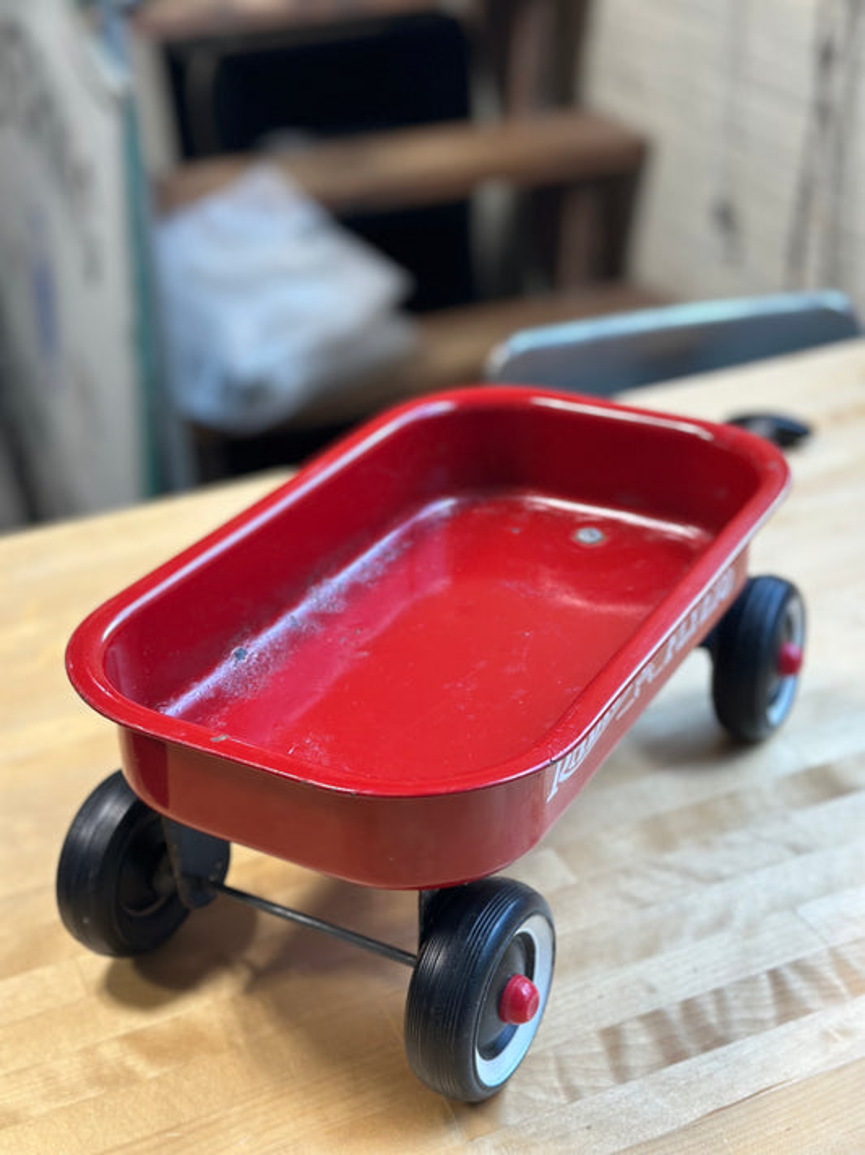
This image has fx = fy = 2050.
[request] Looking at this picture, how long is the red wagon near (427, 679)?
A. 5.2 cm B. 18.7 cm C. 9.9 cm D. 35.6 cm
[reply] D.
[request] Which of the black rubber wheel near (476, 986) or the red wagon near (427, 679) is the shorter distance from the camera?
A. the red wagon B. the black rubber wheel
[reply] B.
[request] Work out how long the black rubber wheel near (476, 986) is.
A. 8.3 cm B. 12.4 cm
[reply] A.
